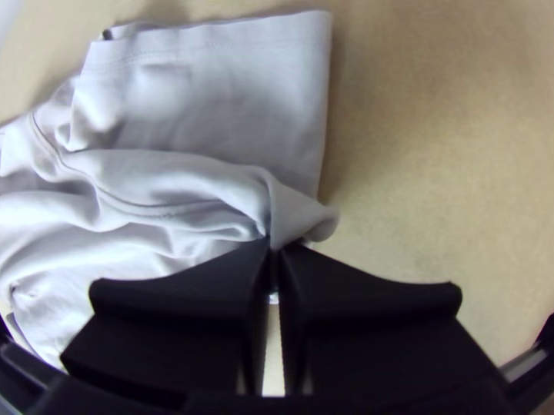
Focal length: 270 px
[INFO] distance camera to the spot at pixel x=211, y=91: 11.0 centimeters
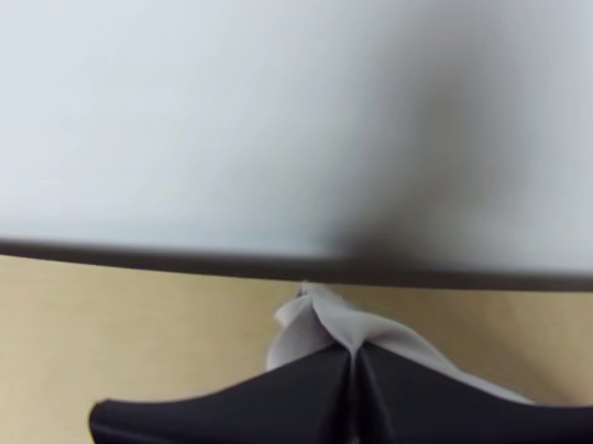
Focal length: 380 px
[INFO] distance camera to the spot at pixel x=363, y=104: 15.7 centimeters
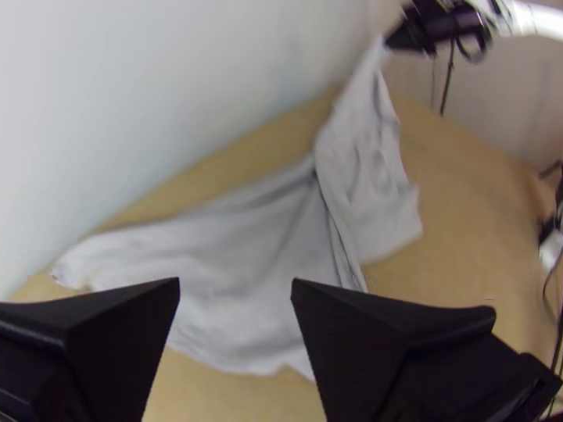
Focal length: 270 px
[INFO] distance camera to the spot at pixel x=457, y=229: 39.5 centimeters
